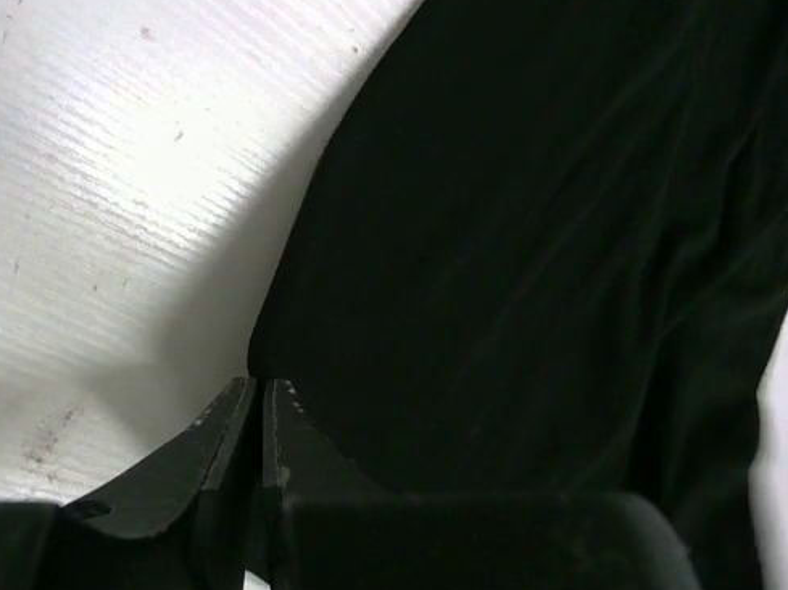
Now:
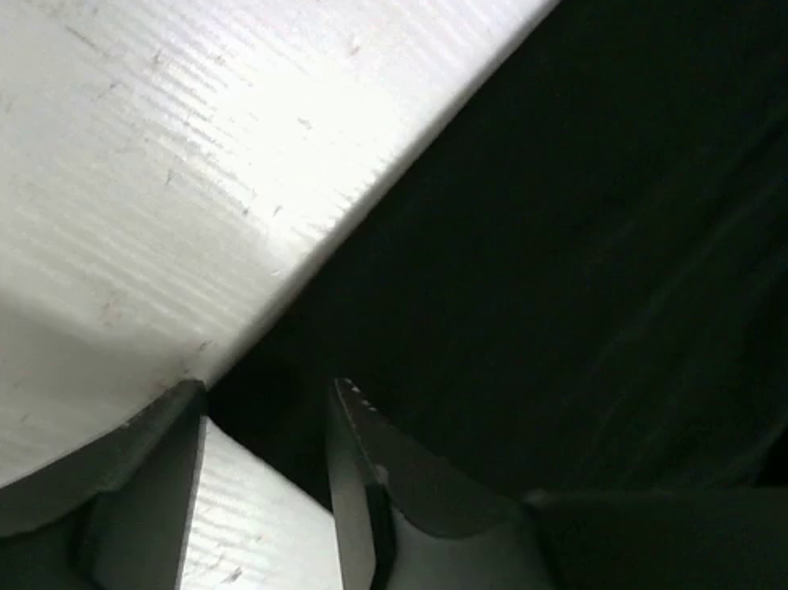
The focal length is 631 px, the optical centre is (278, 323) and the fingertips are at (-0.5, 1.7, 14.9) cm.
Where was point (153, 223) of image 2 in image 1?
[7, 307]
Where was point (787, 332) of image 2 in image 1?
[624, 334]
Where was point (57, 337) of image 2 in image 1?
out of view
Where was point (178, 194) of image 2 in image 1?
[26, 279]
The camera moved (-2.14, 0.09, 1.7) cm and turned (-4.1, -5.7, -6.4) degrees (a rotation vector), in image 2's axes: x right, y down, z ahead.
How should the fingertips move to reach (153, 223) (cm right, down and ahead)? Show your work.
In image 1: (7, 307)
Lens distortion: small
Without the rotation = (7, 307) rotated by (4.1, 5.7, 6.4) degrees = (83, 237)
Parallax in x = 83 - 153 = -70 px
Pixels from centre = 83 - 278 = -195 px
Depth = (focal length * move right - pixels from centre * move ahead) / parallax = (631 * (-2.14) - (-195) * 1.7) / (-70) = (-1350.34 - (-331.5)) / (-70) = -1018.84 / (-70) = 14.6 cm
Right of the camera = (x - centre x) * depth / focal length = (153 - 278) * 14.6 / 631 = -2.9 cm
Down from the camera = (y - centre y) * depth / focal length = (223 - 323) * 14.6 / 631 = -2.3 cm
Offset = (right, down, depth) - fingertips = (-2.9, -2.3, 14.6) - (-0.5, 1.7, 14.9) = (-2.4, -4.0, -0.3) cm
Between the fingers? no
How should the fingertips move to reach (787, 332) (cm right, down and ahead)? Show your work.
In image 1: (624, 334)
Lens distortion: small
Without the rotation = (624, 334) rotated by (4.1, 5.7, 6.4) degrees = (709, 333)
Parallax in x = 709 - 787 = -78 px
Pixels from centre = 709 - 278 = 431 px
Depth = (focal length * move right - pixels from centre * move ahead) / parallax = (631 * (-2.14) - 431 * 1.7) / (-78) = (-1350.34 - 732.7) / (-78) = -2083.04 / (-78) = 26.7 cm
Right of the camera ~ 21.9 cm
Down from the camera ~ 0.4 cm
Offset = (right, down, depth) - fingertips = (21.9, 0.4, 26.7) - (-0.5, 1.7, 14.9) = (22.4, -1.3, 11.8) cm
Between the fingers? no
